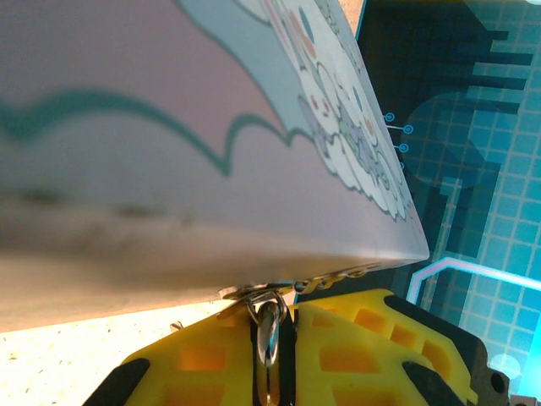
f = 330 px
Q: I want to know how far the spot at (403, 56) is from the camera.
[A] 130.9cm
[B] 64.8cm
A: B
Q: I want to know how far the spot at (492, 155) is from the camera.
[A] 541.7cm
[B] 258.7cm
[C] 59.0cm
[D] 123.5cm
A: C
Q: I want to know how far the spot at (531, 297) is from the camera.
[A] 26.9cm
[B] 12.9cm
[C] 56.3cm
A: C
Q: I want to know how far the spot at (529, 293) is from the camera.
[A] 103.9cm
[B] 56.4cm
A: B
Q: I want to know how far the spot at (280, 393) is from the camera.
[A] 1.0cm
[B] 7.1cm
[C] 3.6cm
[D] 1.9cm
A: B
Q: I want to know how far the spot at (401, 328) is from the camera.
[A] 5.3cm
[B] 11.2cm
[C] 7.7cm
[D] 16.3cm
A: B
